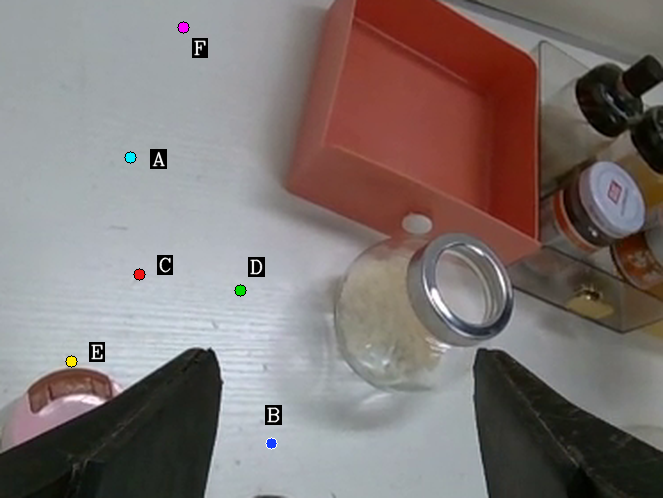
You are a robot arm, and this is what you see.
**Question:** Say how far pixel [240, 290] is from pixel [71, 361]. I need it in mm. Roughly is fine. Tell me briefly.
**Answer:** Somewhere around 112 mm.

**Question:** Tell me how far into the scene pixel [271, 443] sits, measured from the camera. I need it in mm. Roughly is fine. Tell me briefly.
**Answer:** I'd say 418 mm.

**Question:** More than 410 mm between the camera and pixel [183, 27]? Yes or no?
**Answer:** yes

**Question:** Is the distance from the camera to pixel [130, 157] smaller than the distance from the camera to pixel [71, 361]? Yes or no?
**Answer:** no

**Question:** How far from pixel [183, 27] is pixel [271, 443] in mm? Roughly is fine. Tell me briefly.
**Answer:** Around 299 mm.

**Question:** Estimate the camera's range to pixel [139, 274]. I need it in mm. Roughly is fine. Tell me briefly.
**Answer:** Looks like 422 mm.

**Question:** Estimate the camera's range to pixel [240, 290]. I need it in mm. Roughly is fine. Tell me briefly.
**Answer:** Roughly 450 mm.

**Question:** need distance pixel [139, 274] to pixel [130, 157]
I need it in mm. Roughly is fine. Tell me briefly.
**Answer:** About 79 mm.

